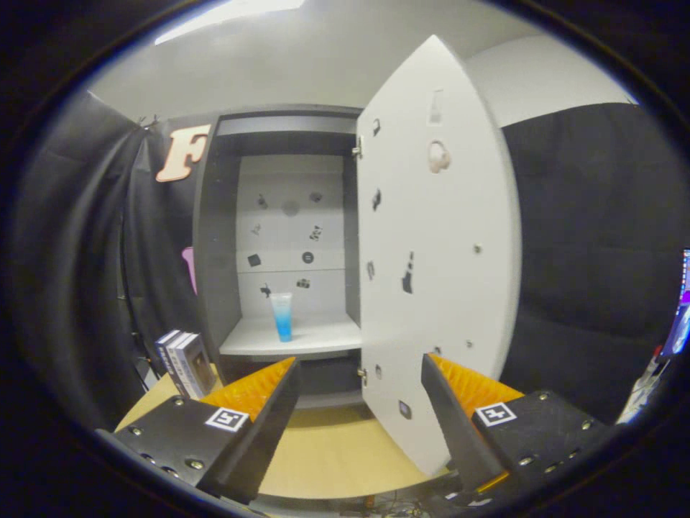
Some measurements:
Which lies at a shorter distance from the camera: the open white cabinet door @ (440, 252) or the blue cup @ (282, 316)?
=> the open white cabinet door
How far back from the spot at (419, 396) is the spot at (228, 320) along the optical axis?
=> 27.0 cm
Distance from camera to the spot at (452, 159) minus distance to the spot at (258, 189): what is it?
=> -51.1 cm
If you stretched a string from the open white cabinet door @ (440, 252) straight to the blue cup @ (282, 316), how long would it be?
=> 40.0 cm
